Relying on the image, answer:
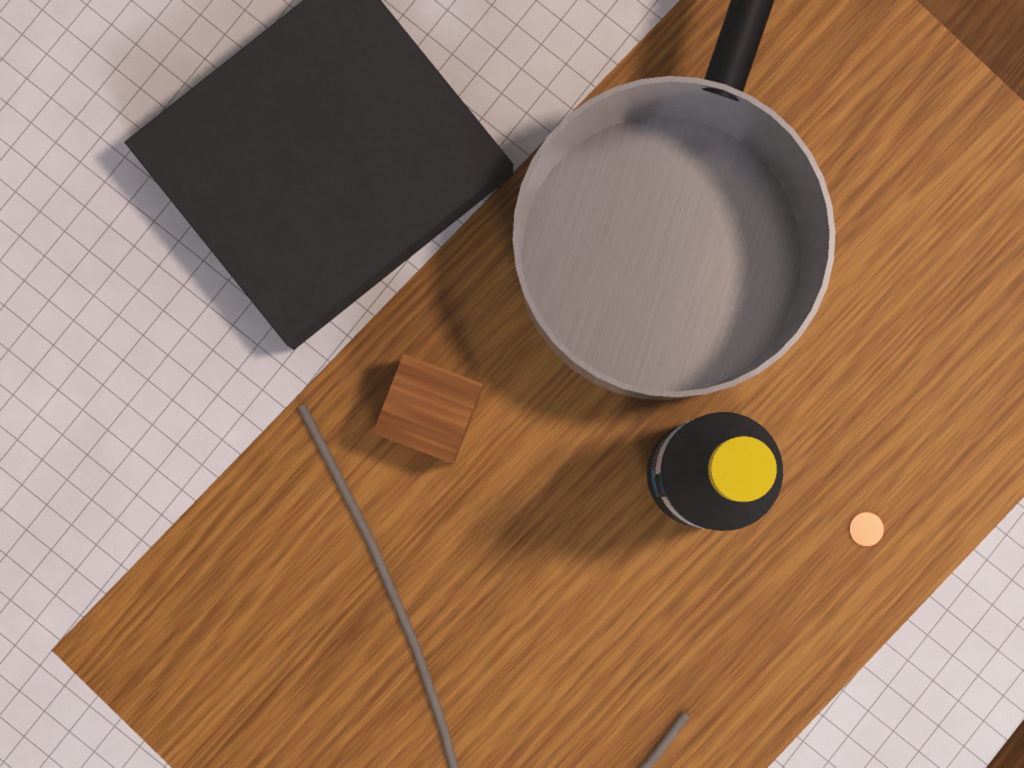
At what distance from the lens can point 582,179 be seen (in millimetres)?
1225

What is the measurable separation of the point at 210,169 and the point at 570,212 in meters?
0.20

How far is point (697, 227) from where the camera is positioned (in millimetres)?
1224

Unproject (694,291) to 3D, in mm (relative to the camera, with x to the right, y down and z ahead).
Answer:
(104, -53, 1222)

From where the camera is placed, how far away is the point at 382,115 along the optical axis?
1188 mm

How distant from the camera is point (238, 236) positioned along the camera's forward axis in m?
1.18

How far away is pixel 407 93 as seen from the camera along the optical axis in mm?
1188

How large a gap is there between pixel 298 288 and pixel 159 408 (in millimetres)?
113

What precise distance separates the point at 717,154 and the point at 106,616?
43.5 cm

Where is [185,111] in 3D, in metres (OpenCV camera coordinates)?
(-0.180, -0.150, 1.188)

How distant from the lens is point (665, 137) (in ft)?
4.02

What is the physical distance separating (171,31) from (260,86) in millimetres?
81

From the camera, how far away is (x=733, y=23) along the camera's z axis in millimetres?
1134

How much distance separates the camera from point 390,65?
3.902 ft
